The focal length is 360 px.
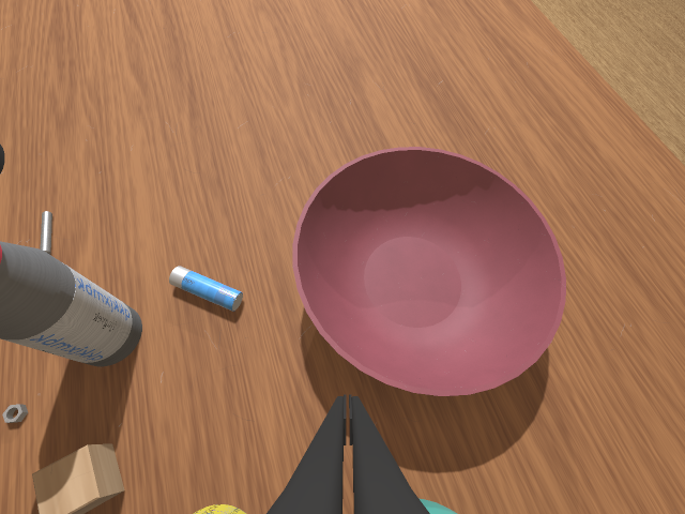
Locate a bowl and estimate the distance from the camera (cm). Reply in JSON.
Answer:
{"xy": [429, 271], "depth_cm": 27.2}

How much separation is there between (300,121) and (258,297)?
0.17m

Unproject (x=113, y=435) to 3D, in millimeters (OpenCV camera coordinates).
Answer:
(-138, 107, 218)

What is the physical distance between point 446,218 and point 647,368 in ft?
0.56

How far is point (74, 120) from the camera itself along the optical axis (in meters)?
0.33

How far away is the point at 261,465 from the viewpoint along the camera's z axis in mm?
215

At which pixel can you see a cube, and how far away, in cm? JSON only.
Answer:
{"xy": [78, 481], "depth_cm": 18.5}

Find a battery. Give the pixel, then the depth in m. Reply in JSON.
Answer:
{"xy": [206, 288], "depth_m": 0.247}

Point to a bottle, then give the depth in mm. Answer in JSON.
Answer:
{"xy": [62, 310], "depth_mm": 173}

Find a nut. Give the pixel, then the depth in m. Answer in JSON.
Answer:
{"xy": [11, 410], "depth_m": 0.219}

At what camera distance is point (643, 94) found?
1467 mm

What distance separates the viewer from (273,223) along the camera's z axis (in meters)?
0.29

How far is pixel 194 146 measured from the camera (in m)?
0.32

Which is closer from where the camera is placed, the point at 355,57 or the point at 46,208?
the point at 46,208

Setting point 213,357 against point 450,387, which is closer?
point 450,387

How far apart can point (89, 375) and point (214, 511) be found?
0.12m

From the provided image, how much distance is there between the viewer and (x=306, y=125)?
33.5cm

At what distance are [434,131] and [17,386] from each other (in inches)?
14.51

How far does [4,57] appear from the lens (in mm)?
355

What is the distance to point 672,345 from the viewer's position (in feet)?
0.85

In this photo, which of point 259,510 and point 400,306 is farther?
point 400,306

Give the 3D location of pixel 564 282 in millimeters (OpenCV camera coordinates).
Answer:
(135, 15, 221)
